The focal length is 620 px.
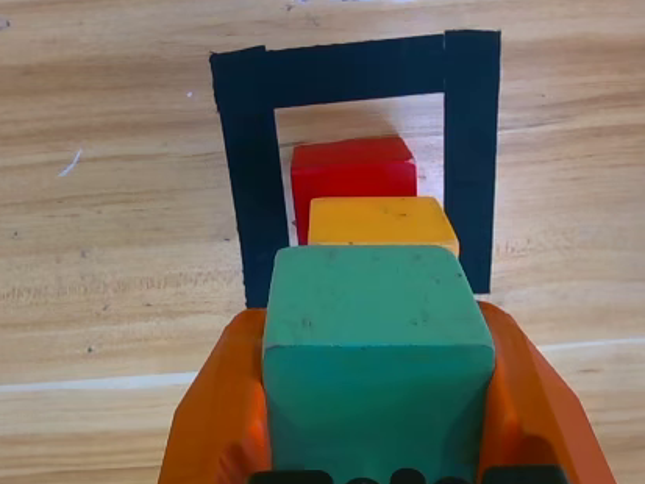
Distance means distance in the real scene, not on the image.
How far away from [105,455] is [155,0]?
0.660 ft

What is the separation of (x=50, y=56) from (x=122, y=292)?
0.09 m

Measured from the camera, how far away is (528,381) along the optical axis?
0.336 feet

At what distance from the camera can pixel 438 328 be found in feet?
0.35

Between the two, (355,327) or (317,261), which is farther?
(317,261)

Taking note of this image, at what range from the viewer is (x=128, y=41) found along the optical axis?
0.22 m

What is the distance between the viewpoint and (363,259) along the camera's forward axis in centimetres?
13.2

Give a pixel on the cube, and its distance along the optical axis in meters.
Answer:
(374, 359), 0.104 meters

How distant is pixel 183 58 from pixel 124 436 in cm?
17.2

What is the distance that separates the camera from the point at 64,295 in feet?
0.84

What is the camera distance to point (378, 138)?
0.765 ft

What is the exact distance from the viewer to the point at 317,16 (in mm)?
219

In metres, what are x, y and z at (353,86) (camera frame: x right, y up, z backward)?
(0.011, 0.056, -0.227)

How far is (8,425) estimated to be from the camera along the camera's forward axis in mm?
278

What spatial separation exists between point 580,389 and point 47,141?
24.7 cm

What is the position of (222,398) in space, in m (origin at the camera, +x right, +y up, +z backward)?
(-0.017, -0.027, -0.104)

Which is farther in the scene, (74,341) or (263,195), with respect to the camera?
(74,341)

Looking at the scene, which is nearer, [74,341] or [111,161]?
[111,161]
